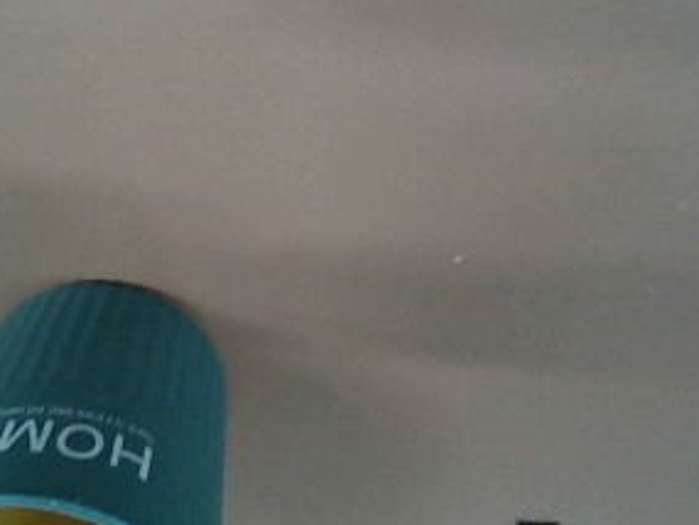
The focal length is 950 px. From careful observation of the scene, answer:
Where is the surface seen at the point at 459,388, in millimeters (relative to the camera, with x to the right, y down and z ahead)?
(33, 38, 296)

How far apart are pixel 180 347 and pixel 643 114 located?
0.141m

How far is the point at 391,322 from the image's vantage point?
0.931 feet

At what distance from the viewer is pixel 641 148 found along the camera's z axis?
26.1 centimetres

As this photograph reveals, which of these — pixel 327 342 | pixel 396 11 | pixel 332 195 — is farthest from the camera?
pixel 327 342

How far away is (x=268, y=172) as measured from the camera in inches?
10.25

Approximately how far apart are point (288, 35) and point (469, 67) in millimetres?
48

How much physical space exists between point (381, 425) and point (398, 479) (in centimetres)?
2.2

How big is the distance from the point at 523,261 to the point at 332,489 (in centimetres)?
9.9

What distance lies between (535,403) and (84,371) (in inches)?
5.53

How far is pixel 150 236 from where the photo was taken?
10.55 inches

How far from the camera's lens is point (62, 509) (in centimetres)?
19.4

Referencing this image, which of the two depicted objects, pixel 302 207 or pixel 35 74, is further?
pixel 302 207

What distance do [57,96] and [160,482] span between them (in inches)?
4.13

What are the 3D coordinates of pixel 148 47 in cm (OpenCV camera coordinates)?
(-5.3, -5.6, 24.2)

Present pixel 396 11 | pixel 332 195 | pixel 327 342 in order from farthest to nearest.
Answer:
pixel 327 342 → pixel 332 195 → pixel 396 11

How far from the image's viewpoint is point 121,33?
0.240 m

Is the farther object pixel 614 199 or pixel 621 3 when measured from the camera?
pixel 614 199

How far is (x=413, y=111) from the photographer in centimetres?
25.3

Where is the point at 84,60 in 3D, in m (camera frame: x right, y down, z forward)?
(-0.070, -0.053, 0.243)

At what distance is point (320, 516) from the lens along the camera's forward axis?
12.49 inches

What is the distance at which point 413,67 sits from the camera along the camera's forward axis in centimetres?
24.8

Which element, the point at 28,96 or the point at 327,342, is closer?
the point at 28,96
